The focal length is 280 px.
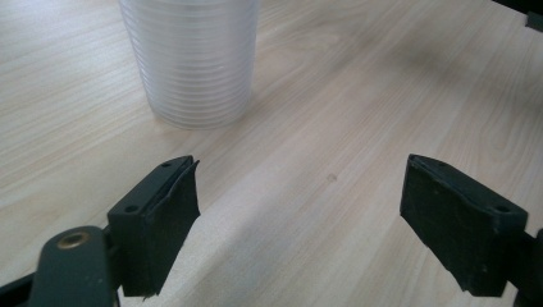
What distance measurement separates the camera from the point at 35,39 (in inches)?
8.23

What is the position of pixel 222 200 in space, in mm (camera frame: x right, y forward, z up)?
(-26, 152, -26)

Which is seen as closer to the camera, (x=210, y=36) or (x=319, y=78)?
(x=210, y=36)

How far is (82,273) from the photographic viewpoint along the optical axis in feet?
0.174

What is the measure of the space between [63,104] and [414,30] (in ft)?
1.077

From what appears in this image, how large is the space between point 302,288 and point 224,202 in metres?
0.059

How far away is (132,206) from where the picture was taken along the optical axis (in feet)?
0.220

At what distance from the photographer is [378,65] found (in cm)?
24.8

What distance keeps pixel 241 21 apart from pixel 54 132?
0.422ft

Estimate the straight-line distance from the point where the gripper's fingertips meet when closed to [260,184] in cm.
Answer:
5.3

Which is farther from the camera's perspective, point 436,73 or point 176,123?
point 436,73

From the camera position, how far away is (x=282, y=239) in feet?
0.472

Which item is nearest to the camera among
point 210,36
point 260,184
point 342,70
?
point 210,36

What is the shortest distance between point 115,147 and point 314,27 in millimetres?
210

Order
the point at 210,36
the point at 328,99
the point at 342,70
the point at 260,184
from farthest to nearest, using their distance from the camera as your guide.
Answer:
the point at 342,70, the point at 328,99, the point at 260,184, the point at 210,36

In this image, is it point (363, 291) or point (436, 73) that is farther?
point (436, 73)

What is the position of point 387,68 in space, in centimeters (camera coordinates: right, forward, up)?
(10.5, 24.7, 7.6)

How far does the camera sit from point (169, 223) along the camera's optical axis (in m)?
0.077

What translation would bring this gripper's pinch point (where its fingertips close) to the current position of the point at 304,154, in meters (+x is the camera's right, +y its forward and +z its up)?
(0.011, 0.066, 0.006)

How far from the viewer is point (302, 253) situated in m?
0.141

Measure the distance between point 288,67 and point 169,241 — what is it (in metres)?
0.184

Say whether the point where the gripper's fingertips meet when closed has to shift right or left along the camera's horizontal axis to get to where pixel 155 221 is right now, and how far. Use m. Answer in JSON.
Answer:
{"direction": "left", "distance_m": 0.039}

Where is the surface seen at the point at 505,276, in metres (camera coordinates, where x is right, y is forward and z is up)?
(0.056, 0.066, -0.030)

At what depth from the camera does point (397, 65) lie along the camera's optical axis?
252mm

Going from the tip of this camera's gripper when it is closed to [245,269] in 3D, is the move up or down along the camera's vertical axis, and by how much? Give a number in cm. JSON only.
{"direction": "down", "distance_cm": 4.9}

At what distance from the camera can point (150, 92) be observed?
16.7 cm
